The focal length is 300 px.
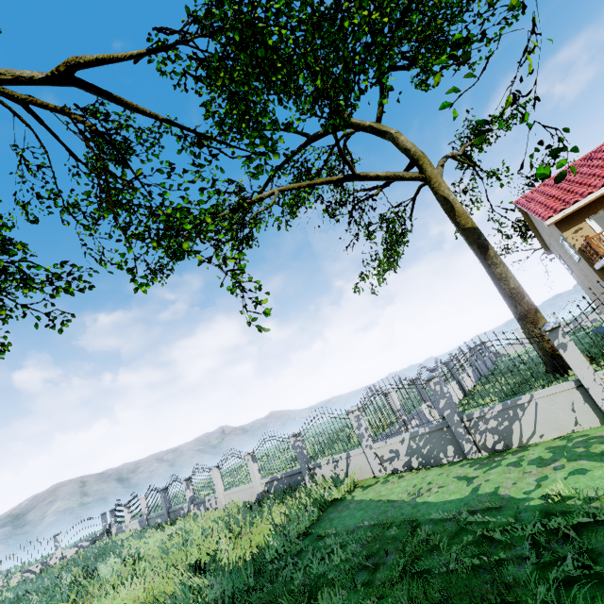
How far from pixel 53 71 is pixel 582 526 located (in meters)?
12.7

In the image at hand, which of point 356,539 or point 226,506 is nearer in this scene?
point 356,539

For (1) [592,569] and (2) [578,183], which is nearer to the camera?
(1) [592,569]

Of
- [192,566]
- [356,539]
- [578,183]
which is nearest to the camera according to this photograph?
[356,539]

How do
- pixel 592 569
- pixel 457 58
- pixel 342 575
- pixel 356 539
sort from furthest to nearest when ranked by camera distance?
pixel 356 539
pixel 342 575
pixel 457 58
pixel 592 569

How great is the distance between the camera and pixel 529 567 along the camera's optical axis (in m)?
3.60

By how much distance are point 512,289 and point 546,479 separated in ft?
37.9

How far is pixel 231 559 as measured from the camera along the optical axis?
25.5 feet

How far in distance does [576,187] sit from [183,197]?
18.8 meters

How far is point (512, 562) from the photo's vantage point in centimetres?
387

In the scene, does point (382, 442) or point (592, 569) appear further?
point (382, 442)

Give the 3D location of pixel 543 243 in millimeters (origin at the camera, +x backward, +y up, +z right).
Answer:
(-22875, 4396, 18264)

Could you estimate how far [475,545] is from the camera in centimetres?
450

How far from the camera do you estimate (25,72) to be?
6.68 m

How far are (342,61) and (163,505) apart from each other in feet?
78.9

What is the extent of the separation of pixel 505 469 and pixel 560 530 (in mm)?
2882

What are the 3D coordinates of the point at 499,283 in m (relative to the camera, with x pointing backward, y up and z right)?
(-14.96, 0.91, 9.79)

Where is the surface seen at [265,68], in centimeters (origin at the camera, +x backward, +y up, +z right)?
(-909, 703, -109)

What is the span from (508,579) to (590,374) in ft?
18.5

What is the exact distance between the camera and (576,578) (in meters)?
3.25

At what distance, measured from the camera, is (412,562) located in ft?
15.6

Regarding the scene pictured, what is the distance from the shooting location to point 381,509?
732cm

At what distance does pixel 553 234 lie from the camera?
1739cm
